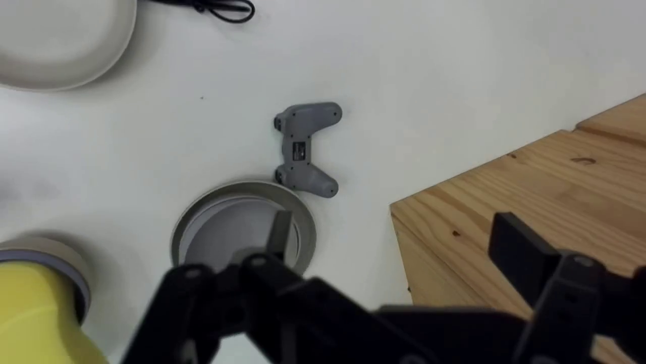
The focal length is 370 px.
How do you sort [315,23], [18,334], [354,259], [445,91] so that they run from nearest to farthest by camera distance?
[18,334] < [315,23] < [445,91] < [354,259]

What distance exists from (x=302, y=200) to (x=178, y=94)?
0.749 feet

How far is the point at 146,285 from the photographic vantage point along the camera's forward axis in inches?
23.15

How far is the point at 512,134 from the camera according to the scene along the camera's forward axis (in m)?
0.705

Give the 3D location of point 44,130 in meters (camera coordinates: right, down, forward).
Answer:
(-0.353, -0.066, 0.466)

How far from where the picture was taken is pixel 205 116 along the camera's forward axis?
0.518 meters

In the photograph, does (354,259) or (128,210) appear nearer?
(128,210)

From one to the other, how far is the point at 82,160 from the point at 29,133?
0.206ft

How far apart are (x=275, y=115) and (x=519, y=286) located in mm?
456

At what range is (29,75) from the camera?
16.75 inches

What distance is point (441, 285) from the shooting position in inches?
21.59

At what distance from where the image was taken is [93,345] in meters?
0.485

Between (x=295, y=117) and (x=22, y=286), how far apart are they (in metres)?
0.372

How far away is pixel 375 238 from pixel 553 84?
439mm

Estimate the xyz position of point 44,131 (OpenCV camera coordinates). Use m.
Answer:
(-0.353, -0.065, 0.467)

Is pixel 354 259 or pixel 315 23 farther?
pixel 354 259

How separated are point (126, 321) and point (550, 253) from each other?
0.651 metres

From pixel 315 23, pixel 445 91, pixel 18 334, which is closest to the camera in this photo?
pixel 18 334

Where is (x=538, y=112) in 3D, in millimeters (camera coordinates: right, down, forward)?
(406, -135, 705)

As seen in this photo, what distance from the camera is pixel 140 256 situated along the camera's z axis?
56.6 centimetres

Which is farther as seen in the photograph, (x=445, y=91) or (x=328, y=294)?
(x=445, y=91)

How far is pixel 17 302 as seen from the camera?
404 millimetres

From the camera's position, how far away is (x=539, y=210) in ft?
1.710
